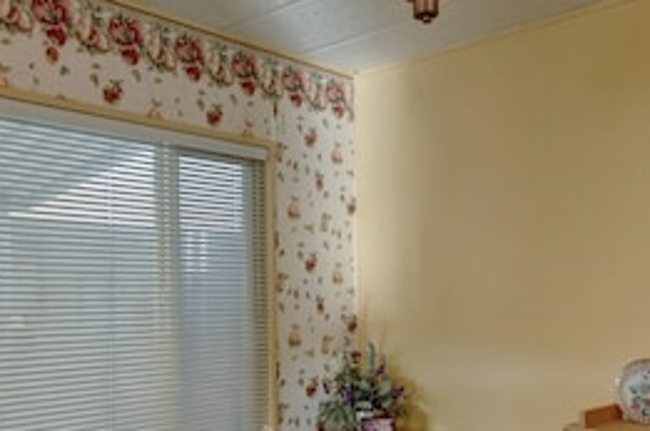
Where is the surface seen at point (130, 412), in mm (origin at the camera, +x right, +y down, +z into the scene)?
(-756, 768, 2703)

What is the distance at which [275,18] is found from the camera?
9.90 feet

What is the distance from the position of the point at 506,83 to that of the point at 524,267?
80cm

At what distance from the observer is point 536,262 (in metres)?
3.02

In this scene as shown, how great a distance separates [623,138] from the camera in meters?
2.83

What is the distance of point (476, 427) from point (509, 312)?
533 mm

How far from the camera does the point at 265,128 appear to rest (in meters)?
3.35

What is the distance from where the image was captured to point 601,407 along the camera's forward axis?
271cm

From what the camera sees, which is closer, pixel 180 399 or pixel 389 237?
pixel 180 399

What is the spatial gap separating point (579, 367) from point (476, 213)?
0.81 meters

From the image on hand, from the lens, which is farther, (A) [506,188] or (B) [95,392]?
(A) [506,188]

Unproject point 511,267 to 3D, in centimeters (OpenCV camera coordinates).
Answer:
(80, 24, 310)

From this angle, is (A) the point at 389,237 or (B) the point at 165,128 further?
(A) the point at 389,237

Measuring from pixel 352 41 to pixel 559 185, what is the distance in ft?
3.60

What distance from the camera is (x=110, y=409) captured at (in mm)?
2645

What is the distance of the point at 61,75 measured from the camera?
104 inches

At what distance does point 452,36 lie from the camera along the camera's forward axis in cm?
323

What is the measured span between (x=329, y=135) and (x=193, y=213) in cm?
95

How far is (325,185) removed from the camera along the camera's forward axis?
362 cm

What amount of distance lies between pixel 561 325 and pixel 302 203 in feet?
4.31

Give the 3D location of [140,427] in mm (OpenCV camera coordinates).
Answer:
(-725, 835, 2727)
